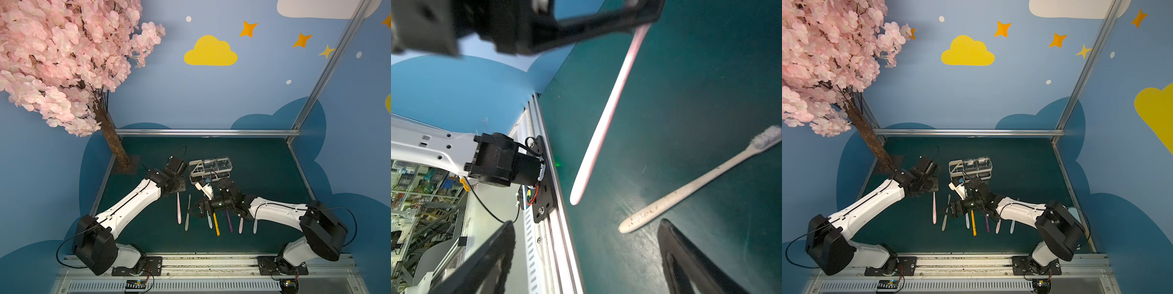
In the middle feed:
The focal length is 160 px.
<question>Can you tell me whether the beige toothbrush near [703, 183] or the surface at [710, 50] is closer to the camera?
A: the beige toothbrush near [703, 183]
B: the surface at [710, 50]</question>
<answer>A: the beige toothbrush near [703, 183]</answer>
<question>Of the surface at [684, 65] and the metal rail near [551, 229], which sits deeper in the scene?
A: the metal rail near [551, 229]
B: the surface at [684, 65]</question>
<answer>A: the metal rail near [551, 229]</answer>
<question>I want to know how far the surface at [440, 138] is from the beige toothbrush near [703, 183].
A: 72.6 cm
B: 35.5 cm
C: 148.1 cm</question>
<answer>B: 35.5 cm</answer>
<question>What is the depth value of the surface at [669, 191]?
A: 32.6 cm
B: 19.9 cm</question>
<answer>B: 19.9 cm</answer>
